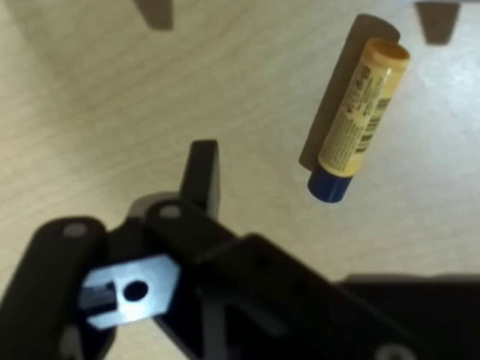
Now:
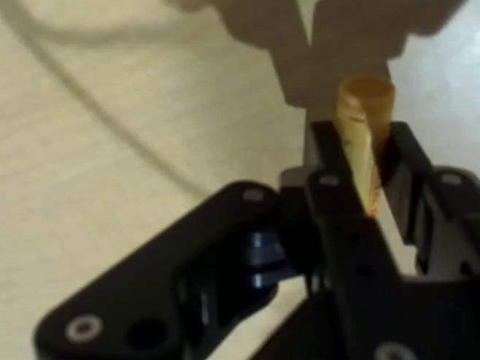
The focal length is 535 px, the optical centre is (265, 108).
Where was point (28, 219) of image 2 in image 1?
hidden
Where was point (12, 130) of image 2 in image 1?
[30, 145]
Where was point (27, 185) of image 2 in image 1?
[41, 199]
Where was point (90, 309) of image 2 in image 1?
on the gripper
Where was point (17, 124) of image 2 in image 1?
[35, 139]
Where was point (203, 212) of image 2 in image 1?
on the gripper
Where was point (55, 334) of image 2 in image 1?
on the gripper
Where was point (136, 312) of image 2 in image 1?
on the gripper
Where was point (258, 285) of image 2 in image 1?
on the gripper
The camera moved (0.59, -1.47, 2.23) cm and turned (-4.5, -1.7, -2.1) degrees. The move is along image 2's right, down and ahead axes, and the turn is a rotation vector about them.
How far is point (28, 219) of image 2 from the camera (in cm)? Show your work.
Match in image 1: hidden, so can't triangulate
Estimated depth ≈ 24.8 cm
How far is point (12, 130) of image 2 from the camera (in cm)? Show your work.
Match in image 1: (30, 145)
Lens distortion: small
With the camera's turn undone = (30, 145) rotated by (4.5, 1.7, 2.1) degrees = (49, 95)
Shift in x = 49 - 12 = 37 px
Pixels from centre = 49 - 265 = -216 px
Depth = (focal length · move right - pixels from centre · move ahead) / shift = (535 · 0.59 - (-216) · 2.23) / 37 = (315.65 - (-481.68)) / 37 = 797.33 / 37 = 21.5 cm
